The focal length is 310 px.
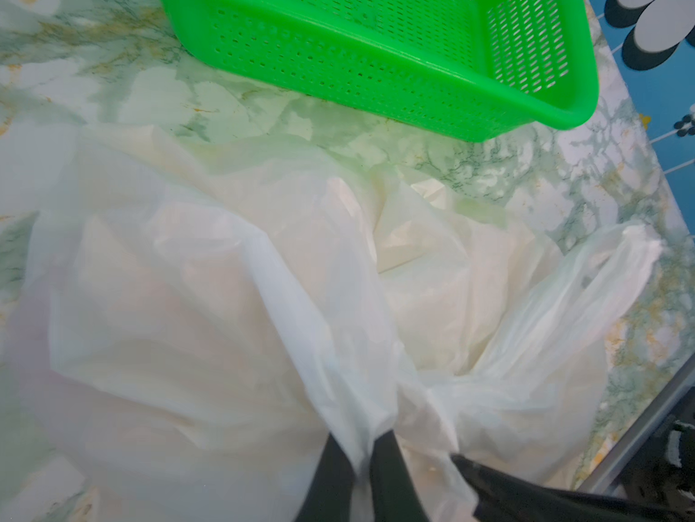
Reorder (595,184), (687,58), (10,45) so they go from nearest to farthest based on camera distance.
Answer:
(10,45) < (595,184) < (687,58)

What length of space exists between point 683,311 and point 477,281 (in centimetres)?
51.2

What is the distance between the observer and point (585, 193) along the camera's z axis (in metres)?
0.38

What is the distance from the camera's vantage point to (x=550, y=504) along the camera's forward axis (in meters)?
0.09

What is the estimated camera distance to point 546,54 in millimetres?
278

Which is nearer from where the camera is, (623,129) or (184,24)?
(184,24)

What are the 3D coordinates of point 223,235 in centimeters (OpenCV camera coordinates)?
(-3.6, -0.7, 9.1)

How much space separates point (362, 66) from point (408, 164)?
0.10m

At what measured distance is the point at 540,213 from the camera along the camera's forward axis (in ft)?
1.11

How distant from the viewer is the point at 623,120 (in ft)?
1.48

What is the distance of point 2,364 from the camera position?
0.543 feet

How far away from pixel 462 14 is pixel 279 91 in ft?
0.85

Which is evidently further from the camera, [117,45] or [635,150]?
[635,150]

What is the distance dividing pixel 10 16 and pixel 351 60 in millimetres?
208

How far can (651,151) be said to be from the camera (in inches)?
18.36

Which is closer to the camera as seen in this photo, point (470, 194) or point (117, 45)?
point (117, 45)

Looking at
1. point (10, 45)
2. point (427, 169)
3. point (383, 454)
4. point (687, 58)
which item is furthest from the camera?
point (687, 58)

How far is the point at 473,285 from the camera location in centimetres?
13.7

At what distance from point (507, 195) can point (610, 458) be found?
276mm

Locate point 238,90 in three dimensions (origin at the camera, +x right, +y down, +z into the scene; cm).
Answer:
(-8.3, -12.4, 23.2)

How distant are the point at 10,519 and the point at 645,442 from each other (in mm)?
528

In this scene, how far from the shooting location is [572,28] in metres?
0.26

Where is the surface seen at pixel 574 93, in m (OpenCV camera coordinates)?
(0.199, -0.137, 0.252)
